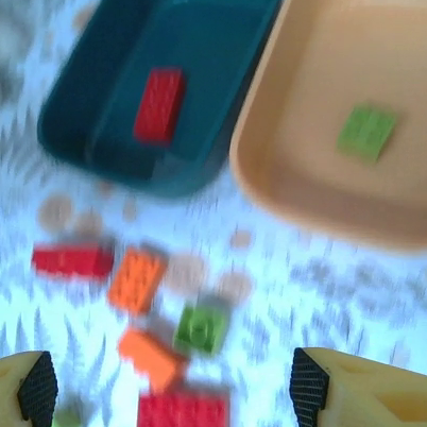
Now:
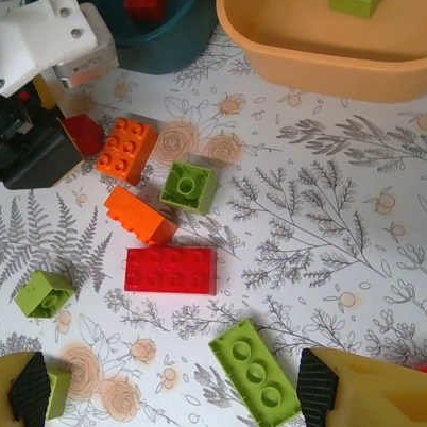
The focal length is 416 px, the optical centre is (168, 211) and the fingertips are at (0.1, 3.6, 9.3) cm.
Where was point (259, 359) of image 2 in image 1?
out of view
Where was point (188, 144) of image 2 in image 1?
[198, 278]
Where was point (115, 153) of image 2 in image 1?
[125, 288]
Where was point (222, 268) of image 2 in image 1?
[235, 415]
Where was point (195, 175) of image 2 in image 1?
[207, 315]
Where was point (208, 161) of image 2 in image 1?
[219, 300]
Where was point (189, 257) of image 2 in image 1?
[203, 410]
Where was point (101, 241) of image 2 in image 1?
[110, 374]
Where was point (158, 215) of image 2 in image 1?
[171, 358]
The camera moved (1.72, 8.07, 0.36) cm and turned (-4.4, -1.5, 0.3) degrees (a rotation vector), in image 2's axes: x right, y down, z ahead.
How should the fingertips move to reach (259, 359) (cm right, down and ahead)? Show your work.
In image 1: out of view, so can't triangulate
Depth ≈ 26.5 cm
Right of the camera = (x - centre x) · depth / focal length = (259 - 168) · 26.5 / 416 = 5.8 cm
Down from the camera = (y - centre y) · depth / focal length = (359 - 211) · 26.5 / 416 = 9.4 cm
Offset = (right, down, depth) - fingertips = (5.8, 9.4, 26.5) - (0.1, 3.6, 9.3) = (5.7, 5.8, 17.2) cm
Between the fingers? no
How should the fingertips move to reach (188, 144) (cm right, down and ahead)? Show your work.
In image 1: (198, 278)
Lens distortion: small
Without the rotation = (198, 278) rotated by (4.4, 1.5, -0.3) degrees = (209, 245)
Shift in y = 245 - 144 = 101 px
Pixels from centre = 245 - 211 = 34 px
Depth = (focal length · move down - pixels from centre · move ahead) / shift = (416 · 8.07 - 34 · 0.36) / 101 = (3357.12 - 12.24) / 101 = 3344.88 / 101 = 33.1 cm
Right of the camera = (x - centre x) · depth / focal length = (188 - 168) · 33.1 / 416 = 1.6 cm
Down from the camera = (y - centre y) · depth / focal length = (144 - 211) · 33.1 / 416 = -5.3 cm
Offset = (right, down, depth) - fingertips = (1.6, -5.3, 33.1) - (0.1, 3.6, 9.3) = (1.5, -8.9, 23.8) cm
Between the fingers? no
